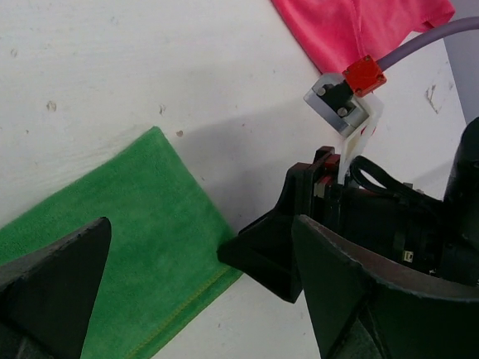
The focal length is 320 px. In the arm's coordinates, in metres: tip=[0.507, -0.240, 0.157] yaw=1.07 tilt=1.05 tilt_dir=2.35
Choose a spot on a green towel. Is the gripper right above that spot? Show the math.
Green towel: at (163, 273)
Where the gripper would land: (135, 216)
Offset right in the image ≈ 0.025 m
Offset up in the image ≈ -0.047 m
Image right, in the arm's axes = (cos(yaw), sin(yaw)) = (cos(1.07), sin(1.07)) = (0.480, 0.877)
Image up, in the arm's axes = (-sin(yaw), cos(yaw)) = (-0.877, 0.480)
Move = offset right * image right + offset up * image up = 0.025 * (0.480, 0.877) + (-0.047) * (-0.877, 0.480) = (0.053, -0.001) m
Goal = tip + move = (0.507, -0.240) + (0.053, -0.001) = (0.560, -0.241) m
Length of the move = sqrt(0.053^2 + (-0.001)^2) = 0.053 m
Lined up (within 0.02 m)? 0.053 >= 0.02, so no
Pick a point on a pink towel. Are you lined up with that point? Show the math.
Pink towel: at (345, 12)
Where the gripper would land: (135, 216)
Offset right in the image ≈ 0.233 m
Offset up in the image ≈ 0.238 m
Image right, in the arm's axes = (cos(yaw), sin(yaw)) = (cos(1.07), sin(1.07)) = (0.480, 0.877)
Image up, in the arm's axes = (-sin(yaw), cos(yaw)) = (-0.877, 0.480)
Move = offset right * image right + offset up * image up = 0.233 * (0.480, 0.877) + 0.238 * (-0.877, 0.480) = (-0.097, 0.319) m
Goal = tip + move = (0.507, -0.240) + (-0.097, 0.319) = (0.410, 0.079) m
Length of the move = sqrt((-0.097)^2 + 0.319^2) = 0.333 m
Lined up (within 0.02 m)? 0.333 >= 0.02, so no
